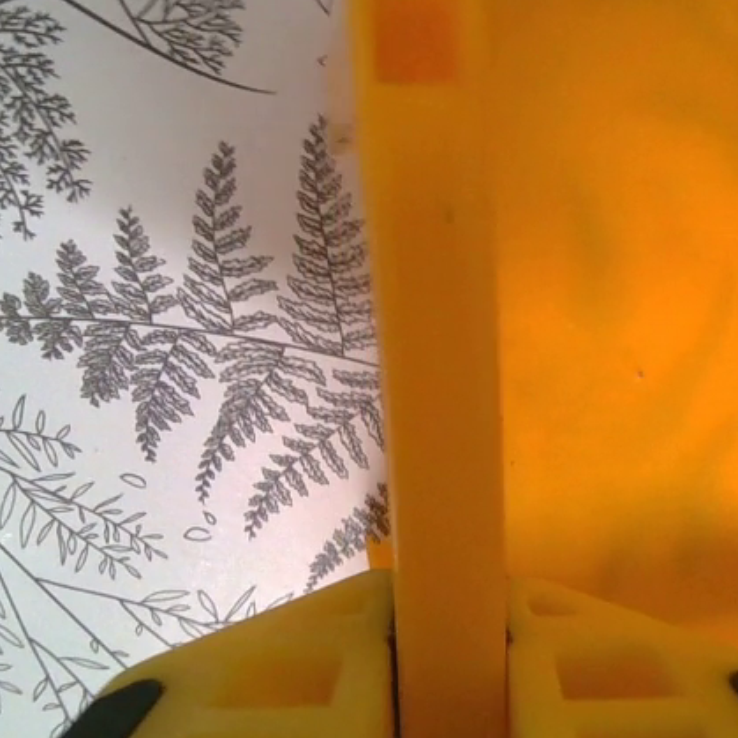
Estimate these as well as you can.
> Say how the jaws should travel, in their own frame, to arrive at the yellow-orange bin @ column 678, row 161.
right: 4.7 centimetres, up: 4.7 centimetres, forward: 7.0 centimetres
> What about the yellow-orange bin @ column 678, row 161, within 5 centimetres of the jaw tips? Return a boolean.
false
